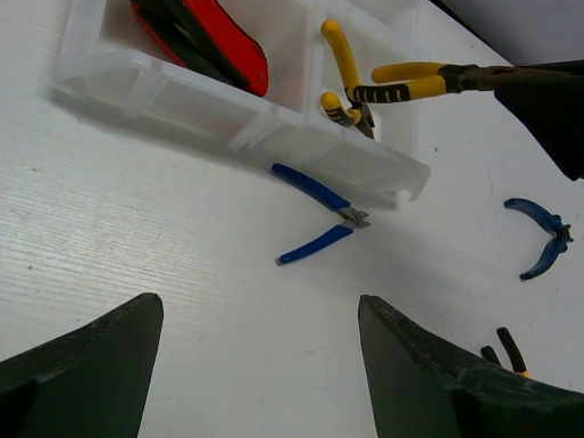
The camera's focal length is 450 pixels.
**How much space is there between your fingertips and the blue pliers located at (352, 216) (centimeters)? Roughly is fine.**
The fingertips are 31 centimeters from the blue pliers located at (352, 216).

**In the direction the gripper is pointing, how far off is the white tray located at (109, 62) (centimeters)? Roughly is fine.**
Approximately 20 centimeters.

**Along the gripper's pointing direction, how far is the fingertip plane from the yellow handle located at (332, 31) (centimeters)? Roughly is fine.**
Around 28 centimeters to go.

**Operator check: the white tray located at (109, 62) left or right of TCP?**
Left, that's it.

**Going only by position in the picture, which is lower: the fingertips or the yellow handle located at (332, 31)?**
The fingertips are lower in the picture.

